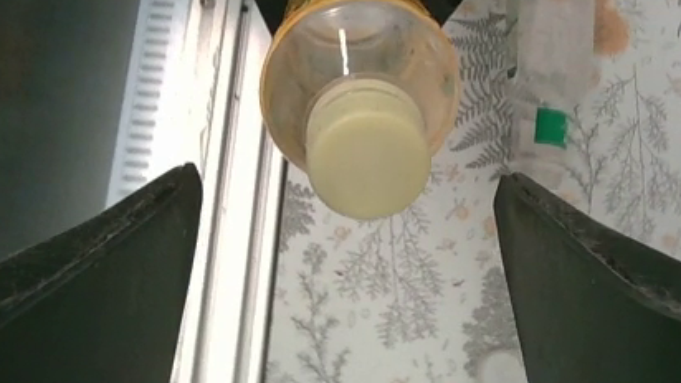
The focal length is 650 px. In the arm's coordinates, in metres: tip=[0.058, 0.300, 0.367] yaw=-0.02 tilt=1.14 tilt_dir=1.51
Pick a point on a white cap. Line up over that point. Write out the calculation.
White cap: pixel (501, 377)
Where the gripper would land: (343, 192)
Gap right in the image ≈ 0.146 m
Gap up in the image ≈ -0.091 m
Image right, in the arm's axes = (cos(yaw), sin(yaw)) = (cos(-0.02), sin(-0.02)) = (1.000, -0.020)
Image up, in the arm's axes = (-sin(yaw), cos(yaw)) = (0.020, 1.000)
Move = gap right × image right + gap up × image up = 0.146 × (1.000, -0.020) + (-0.091) × (0.020, 1.000) = (0.144, -0.094) m
Goal = tip + move = (0.058, 0.300) + (0.144, -0.094) = (0.202, 0.206) m
Distance to move = √(0.144² + (-0.094)²) = 0.172 m
Lined up to begin with (within 0.02 m)? 0.172 ≥ 0.02, so no
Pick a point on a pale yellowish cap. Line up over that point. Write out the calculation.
Pale yellowish cap: pixel (367, 141)
Where the gripper would land: (343, 192)
Gap right in the image ≈ 0.005 m
Gap up in the image ≈ 0.012 m
Image right, in the arm's axes = (cos(yaw), sin(yaw)) = (cos(-0.02), sin(-0.02)) = (1.000, -0.020)
Image up, in the arm's axes = (-sin(yaw), cos(yaw)) = (0.020, 1.000)
Move = gap right × image right + gap up × image up = 0.005 × (1.000, -0.020) + 0.012 × (0.020, 1.000) = (0.005, 0.012) m
Goal = tip + move = (0.058, 0.300) + (0.005, 0.012) = (0.063, 0.312) m
Distance to move = √(0.005² + 0.012²) = 0.013 m
Lined up to begin with (within 0.02 m)? 0.013 < 0.02, so yes
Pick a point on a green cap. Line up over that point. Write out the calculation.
Green cap: pixel (549, 129)
Where the gripper would land: (343, 192)
Gap right in the image ≈ 0.172 m
Gap up in the image ≈ 0.086 m
Image right, in the arm's axes = (cos(yaw), sin(yaw)) = (cos(-0.02), sin(-0.02)) = (1.000, -0.020)
Image up, in the arm's axes = (-sin(yaw), cos(yaw)) = (0.020, 1.000)
Move = gap right × image right + gap up × image up = 0.172 × (1.000, -0.020) + 0.086 × (0.020, 1.000) = (0.174, 0.083) m
Goal = tip + move = (0.058, 0.300) + (0.174, 0.083) = (0.232, 0.383) m
Distance to move = √(0.174² + 0.083²) = 0.193 m
Lined up to begin with (within 0.02 m)? 0.193 ≥ 0.02, so no
